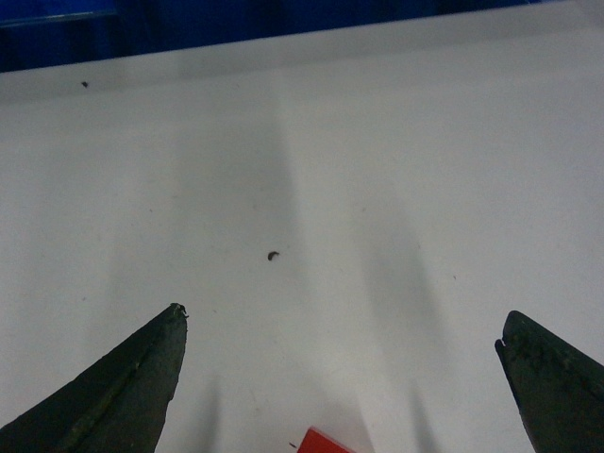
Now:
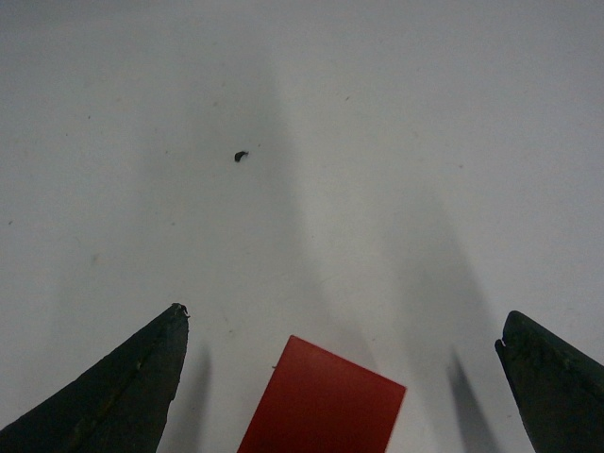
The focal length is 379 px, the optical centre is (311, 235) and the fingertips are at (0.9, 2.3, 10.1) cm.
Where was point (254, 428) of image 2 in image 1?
out of view
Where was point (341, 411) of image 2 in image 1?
out of view
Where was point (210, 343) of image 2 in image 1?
[239, 417]
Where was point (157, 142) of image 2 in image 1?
[205, 237]
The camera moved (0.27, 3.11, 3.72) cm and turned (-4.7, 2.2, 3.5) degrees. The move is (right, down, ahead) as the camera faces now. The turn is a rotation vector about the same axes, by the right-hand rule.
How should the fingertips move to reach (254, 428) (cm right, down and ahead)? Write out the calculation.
Same point in image 1: out of view, so can't triangulate
Depth by eye ≈ 9.2 cm
Right of the camera = (x − centre x) × depth / focal length = (254 − 311) × 9.2 / 379 = -1.4 cm
Down from the camera = (y − centre y) × depth / focal length = (428 − 235) × 9.2 / 379 = 4.7 cm
Offset = (right, down, depth) − fingertips = (-1.4, 4.7, 9.2) − (0.9, 2.3, 10.1) = (-2.3, 2.4, -0.9) cm
Between the fingers? maybe
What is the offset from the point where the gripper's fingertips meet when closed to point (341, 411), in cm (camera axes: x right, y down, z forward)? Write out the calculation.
Same point in image 1: out of view, so can't triangulate
Depth by eye ≈ 9.0 cm
Right of the camera = (x − centre x) × depth / focal length = (341 − 311) × 9.0 / 379 = 0.7 cm
Down from the camera = (y − centre y) × depth / focal length = (411 − 235) × 9.0 / 379 = 4.2 cm
Offset = (right, down, depth) − fingertips = (0.7, 4.2, 9.0) − (0.9, 2.3, 10.1) = (-0.2, 1.9, -1.1) cm
Between the fingers? maybe
